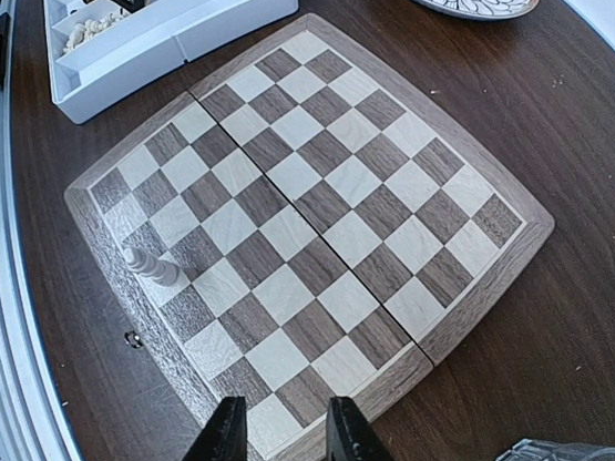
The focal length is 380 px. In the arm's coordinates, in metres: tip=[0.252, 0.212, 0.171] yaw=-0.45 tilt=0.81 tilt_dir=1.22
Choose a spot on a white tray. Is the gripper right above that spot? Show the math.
White tray: at (91, 86)
Going straight down, the gripper lands at: (309, 385)
Offset right in the picture ≈ -0.195 m
Offset up in the picture ≈ 0.250 m
Picture right, in the arm's axes = (cos(yaw), sin(yaw)) = (cos(-0.45), sin(-0.45)) = (0.900, -0.435)
Picture up, in the arm's axes = (-sin(yaw), cos(yaw)) = (0.435, 0.900)
Move = offset right × picture right + offset up × picture up = -0.195 × (0.900, -0.435) + 0.250 × (0.435, 0.900) = (-0.067, 0.310) m
Goal = tip + move = (0.252, 0.212) + (-0.067, 0.310) = (0.185, 0.522) m
Distance to move = √((-0.067)² + 0.310²) = 0.317 m
Lined up (within 0.02 m)? 0.317 ≥ 0.02, so no
